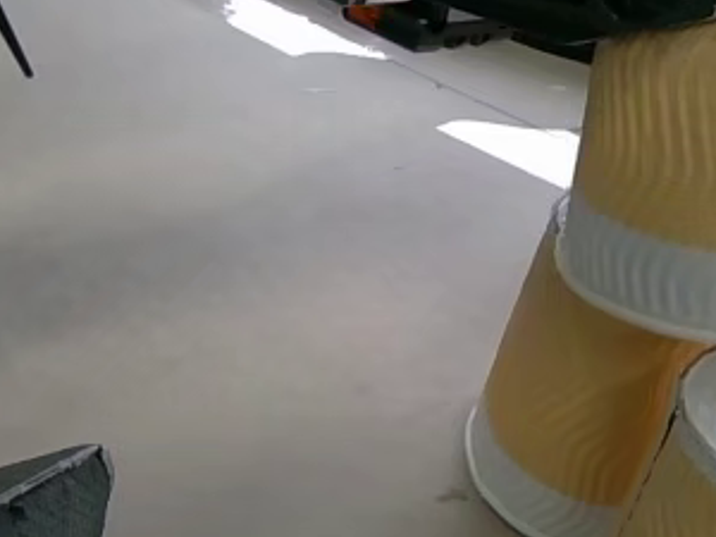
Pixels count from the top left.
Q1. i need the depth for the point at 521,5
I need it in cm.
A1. Somewhere near 20 centimetres.

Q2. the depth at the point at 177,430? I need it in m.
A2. Somewhere near 0.29 metres.

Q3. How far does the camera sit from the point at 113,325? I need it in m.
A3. Roughly 0.33 metres from the viewpoint.

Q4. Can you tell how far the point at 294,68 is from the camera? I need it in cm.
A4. Somewhere near 51 centimetres.

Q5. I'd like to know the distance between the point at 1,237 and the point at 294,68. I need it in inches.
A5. About 8 inches apart.

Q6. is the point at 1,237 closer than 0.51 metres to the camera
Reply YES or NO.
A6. YES

